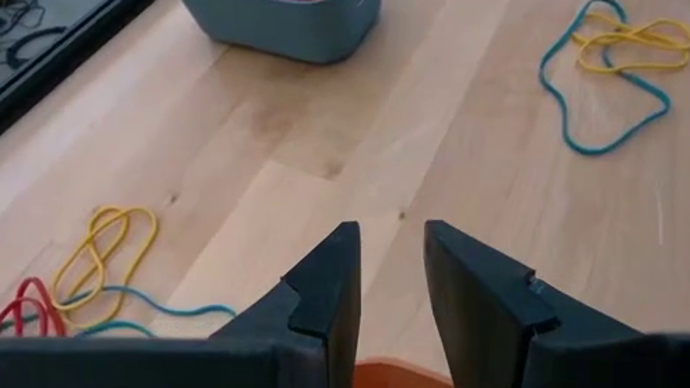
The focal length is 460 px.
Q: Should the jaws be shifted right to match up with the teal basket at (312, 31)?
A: No
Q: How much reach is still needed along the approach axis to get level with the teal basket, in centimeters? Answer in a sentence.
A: The fingertips would come level with the teal basket after a forward move of 21.3 centimeters.
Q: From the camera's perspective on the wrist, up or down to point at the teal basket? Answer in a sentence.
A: In the gripper's camera frame, the direction toward the teal basket is up.
